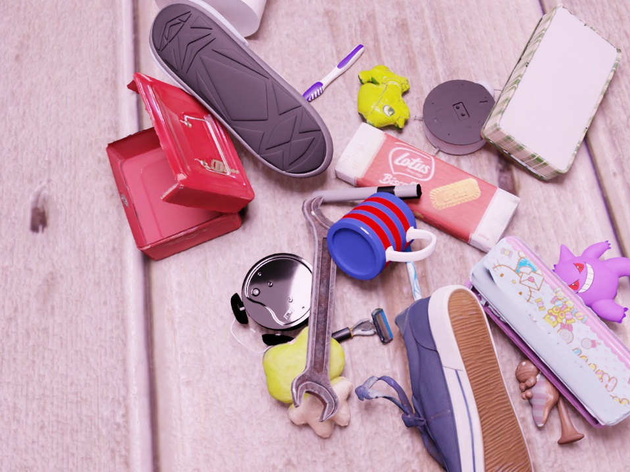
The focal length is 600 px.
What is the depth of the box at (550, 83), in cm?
75.9
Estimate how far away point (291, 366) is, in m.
0.637
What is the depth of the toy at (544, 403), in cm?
65.8
